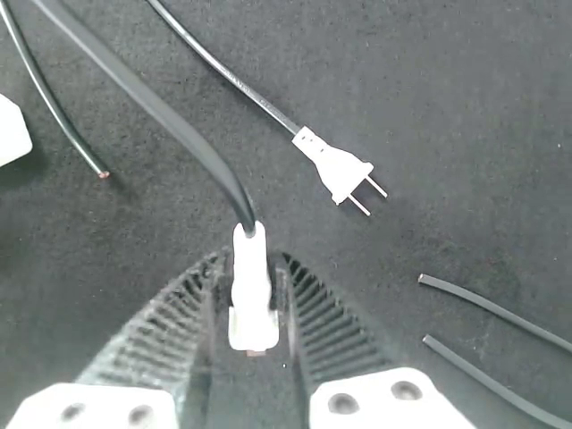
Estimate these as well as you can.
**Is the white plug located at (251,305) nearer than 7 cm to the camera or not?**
no

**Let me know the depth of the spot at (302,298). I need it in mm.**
around 105 mm

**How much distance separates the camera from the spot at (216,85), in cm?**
around 20.7 cm

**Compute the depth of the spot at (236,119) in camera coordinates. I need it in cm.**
around 20.5 cm

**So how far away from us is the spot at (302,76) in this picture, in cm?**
around 20.7 cm

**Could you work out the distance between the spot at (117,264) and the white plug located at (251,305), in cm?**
around 10.7 cm

